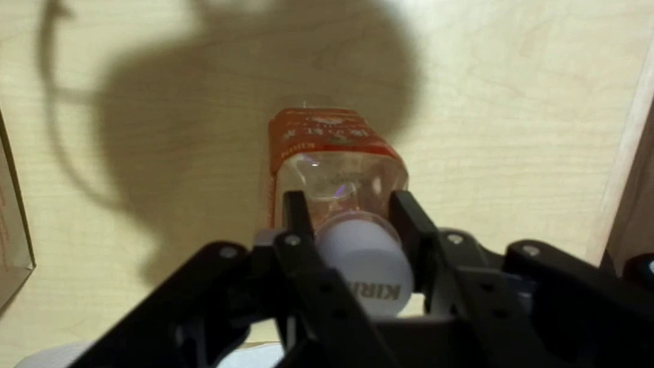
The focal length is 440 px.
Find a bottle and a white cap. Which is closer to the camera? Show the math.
Bottle: at (333, 161), depth ≈ 18.1 cm
White cap: at (358, 241), depth ≈ 14.2 cm
Compare the depths: 14.2 < 18.1
Closer: white cap
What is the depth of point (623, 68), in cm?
32.1
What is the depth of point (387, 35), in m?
0.318
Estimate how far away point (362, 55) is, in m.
0.324
